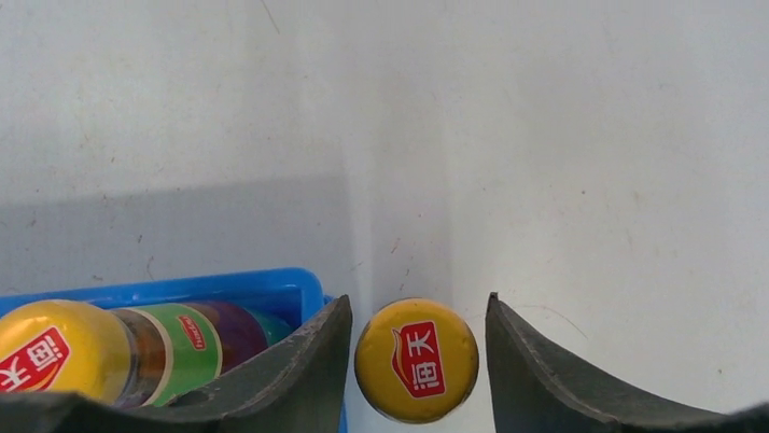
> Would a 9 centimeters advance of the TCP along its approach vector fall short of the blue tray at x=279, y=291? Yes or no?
No.
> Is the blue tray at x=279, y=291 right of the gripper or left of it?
Left.
